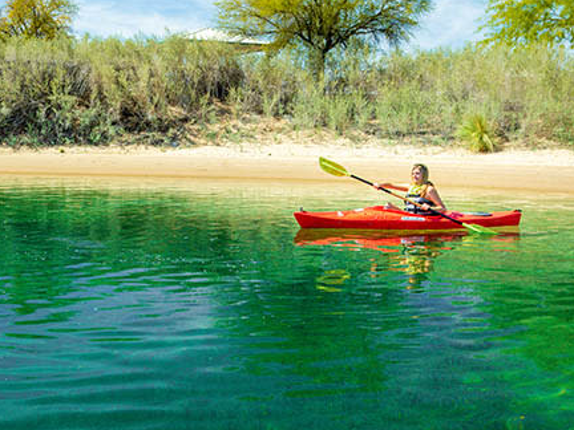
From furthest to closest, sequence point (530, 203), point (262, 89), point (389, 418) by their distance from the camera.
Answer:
1. point (262, 89)
2. point (530, 203)
3. point (389, 418)

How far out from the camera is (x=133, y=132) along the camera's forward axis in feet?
74.5

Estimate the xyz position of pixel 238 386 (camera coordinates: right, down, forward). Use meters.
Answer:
(-0.29, 1.02, 3.76)

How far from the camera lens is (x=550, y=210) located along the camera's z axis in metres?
11.5

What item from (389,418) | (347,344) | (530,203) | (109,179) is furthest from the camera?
(109,179)

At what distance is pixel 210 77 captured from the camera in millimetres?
25065

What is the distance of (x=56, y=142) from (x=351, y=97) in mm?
10755

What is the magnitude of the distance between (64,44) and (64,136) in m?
4.95

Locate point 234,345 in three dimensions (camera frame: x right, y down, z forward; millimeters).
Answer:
(-369, 912, 4429)

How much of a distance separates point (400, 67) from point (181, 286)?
2036 cm

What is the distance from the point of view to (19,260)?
6.96m

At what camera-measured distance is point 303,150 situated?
20.1 m

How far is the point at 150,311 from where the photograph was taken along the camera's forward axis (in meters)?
5.18

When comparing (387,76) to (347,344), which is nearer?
(347,344)

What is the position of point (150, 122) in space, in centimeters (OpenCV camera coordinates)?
(-506, -344, 2297)

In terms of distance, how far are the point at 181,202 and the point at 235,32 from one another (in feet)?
62.3

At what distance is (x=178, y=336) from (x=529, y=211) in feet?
28.0

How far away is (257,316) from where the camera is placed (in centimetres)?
513

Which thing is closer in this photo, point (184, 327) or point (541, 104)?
point (184, 327)

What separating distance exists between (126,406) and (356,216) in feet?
19.5

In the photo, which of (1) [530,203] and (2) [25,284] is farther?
(1) [530,203]

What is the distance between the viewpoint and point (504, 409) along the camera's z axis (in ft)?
11.6

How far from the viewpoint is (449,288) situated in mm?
6065
